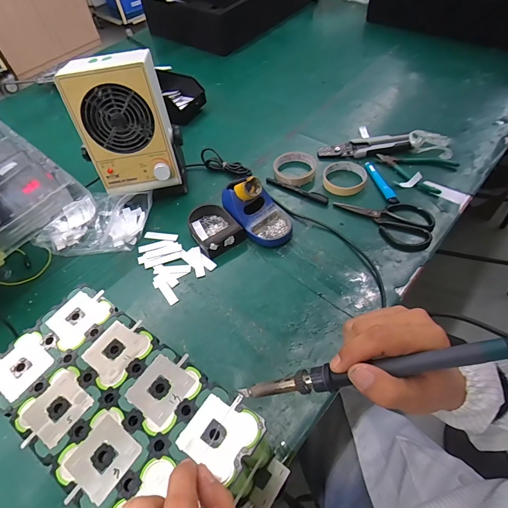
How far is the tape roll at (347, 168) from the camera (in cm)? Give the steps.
Edges: (322, 179), (367, 179)
True size parallel to the image plane ≈ 9.0 cm
Apparent size = 367 - 322 = 45 px
Focal length ≈ 340 px
Depth = focal length × true size / apparent size = 340 × 9.0 / 45 = 68.0 cm
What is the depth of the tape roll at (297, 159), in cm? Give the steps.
Edges: (272, 168), (316, 168)
True size parallel to the image plane ≈ 9.1 cm
Apparent size = 316 - 272 = 44 px
Depth = focal length × true size / apparent size = 340 × 9.1 / 44 = 70.3 cm
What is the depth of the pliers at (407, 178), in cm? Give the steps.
Edges: (377, 154), (453, 170)
True size parallel to the image plane ≈ 16.3 cm
Apparent size = √((453 - 377)² + (170 - 154)²) = 78 px
Depth = focal length × true size / apparent size = 340 × 16.3 / 78 = 71.1 cm
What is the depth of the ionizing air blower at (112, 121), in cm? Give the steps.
Edges: (98, 55), (147, 191)
True size parallel to the image plane ≈ 26.4 cm
Apparent size = √((147 - 98)² + (191 - 55)²) = 145 px
Depth = focal length × true size / apparent size = 340 × 26.4 / 145 = 61.9 cm
